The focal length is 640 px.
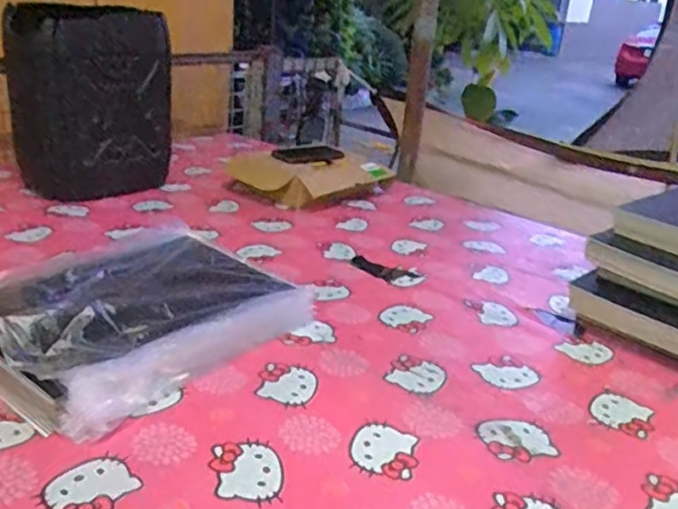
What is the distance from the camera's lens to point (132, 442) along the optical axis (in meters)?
0.65

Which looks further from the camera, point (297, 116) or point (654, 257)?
point (297, 116)

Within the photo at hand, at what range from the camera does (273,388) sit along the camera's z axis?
2.535 ft

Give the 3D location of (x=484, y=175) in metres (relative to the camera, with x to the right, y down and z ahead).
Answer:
(0.536, -0.290, 2.375)

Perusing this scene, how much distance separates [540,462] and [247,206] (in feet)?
2.85

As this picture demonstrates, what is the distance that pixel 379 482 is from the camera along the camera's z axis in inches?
25.32

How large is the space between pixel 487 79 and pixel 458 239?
1395mm

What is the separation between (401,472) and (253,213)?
80.7 centimetres

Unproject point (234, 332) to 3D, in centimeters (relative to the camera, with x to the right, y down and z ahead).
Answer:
(-13.1, 9.8, 80.9)

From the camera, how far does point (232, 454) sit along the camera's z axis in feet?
2.15

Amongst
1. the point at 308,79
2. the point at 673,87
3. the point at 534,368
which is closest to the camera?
the point at 534,368

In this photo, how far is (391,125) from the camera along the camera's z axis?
8.647 ft

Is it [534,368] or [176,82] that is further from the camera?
[176,82]

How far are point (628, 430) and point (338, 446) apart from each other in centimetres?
34.9

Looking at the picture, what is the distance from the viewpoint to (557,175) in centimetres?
215.7

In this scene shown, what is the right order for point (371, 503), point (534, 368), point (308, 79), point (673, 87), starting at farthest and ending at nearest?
point (308, 79), point (673, 87), point (534, 368), point (371, 503)

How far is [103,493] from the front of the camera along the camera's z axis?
586 millimetres

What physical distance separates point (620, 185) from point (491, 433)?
151.4cm

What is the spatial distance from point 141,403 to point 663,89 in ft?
5.80

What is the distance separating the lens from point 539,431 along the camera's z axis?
0.74 meters

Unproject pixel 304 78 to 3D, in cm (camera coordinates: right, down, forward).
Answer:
(-12.2, -63.0, 231.3)

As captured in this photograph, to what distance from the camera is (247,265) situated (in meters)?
1.02

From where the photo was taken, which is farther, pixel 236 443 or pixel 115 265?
pixel 115 265
